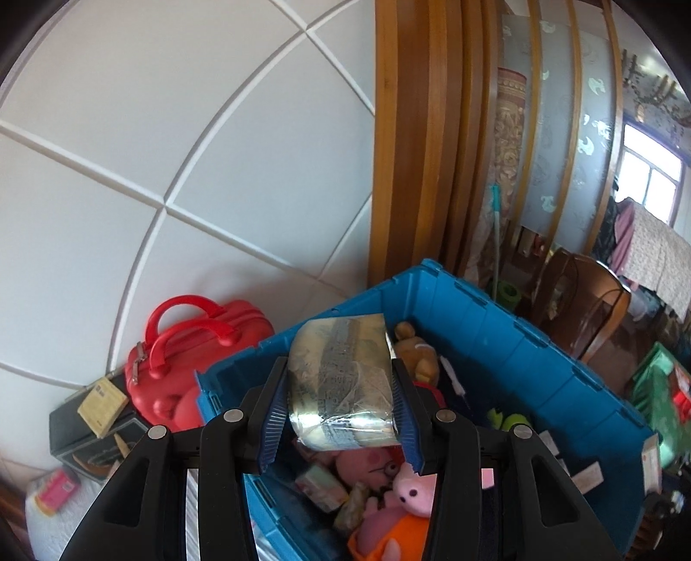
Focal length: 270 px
Q1. Checking: how far is the spot at (x=356, y=477) from my camera right now? (Unit: centimetres) A rough figure will do. Spell it out.
A1. Thirty-one centimetres.

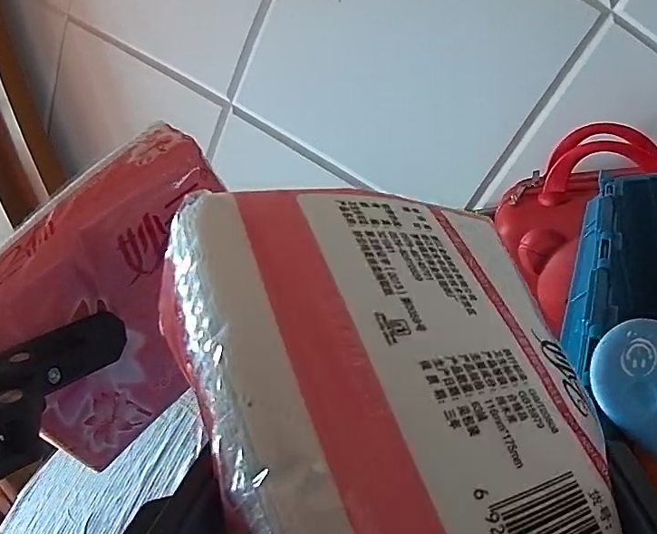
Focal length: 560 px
Q2. Checking: how far is the spot at (x=128, y=184) from my camera right now? (Unit: centimetres) A rough figure will do. Spell it out.
A2. Nineteen centimetres.

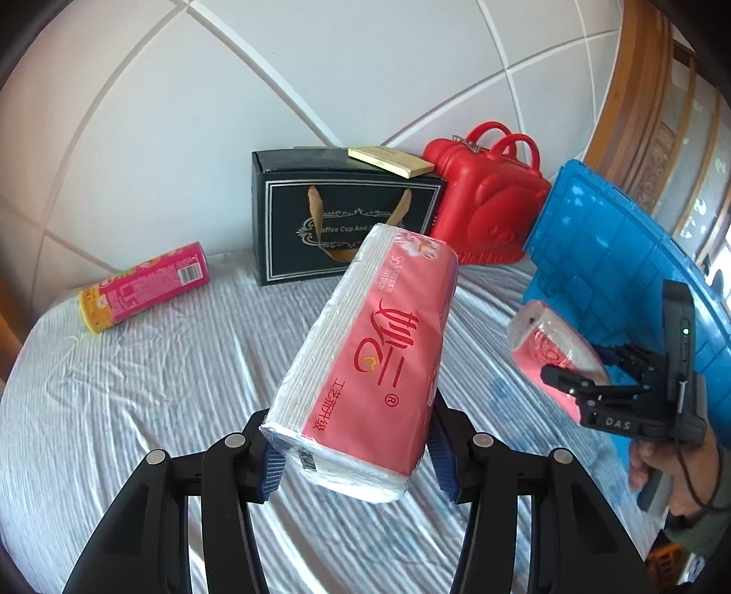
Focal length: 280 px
Q3. Checking: how far is the spot at (x=346, y=151) from my camera right now? (Unit: centimetres) A rough figure will do. Spell it out.
A3. Forty centimetres.

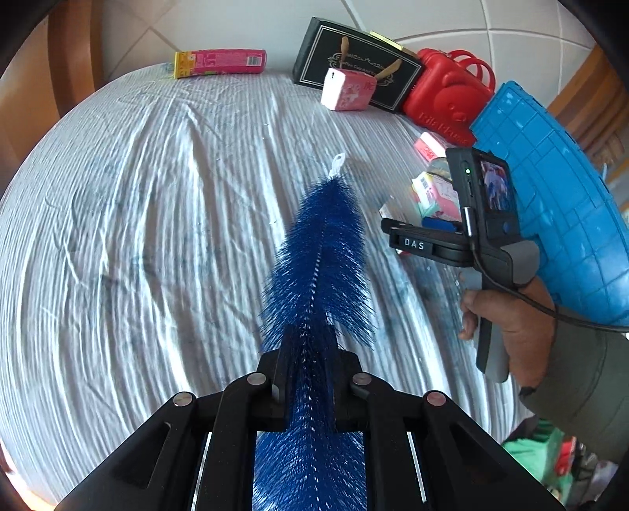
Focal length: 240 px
Q4. Checking: how far is the spot at (x=289, y=213) from my camera right now? (Unit: centimetres) A rough figure will do. Spell it out.
A4. Twenty-eight centimetres.

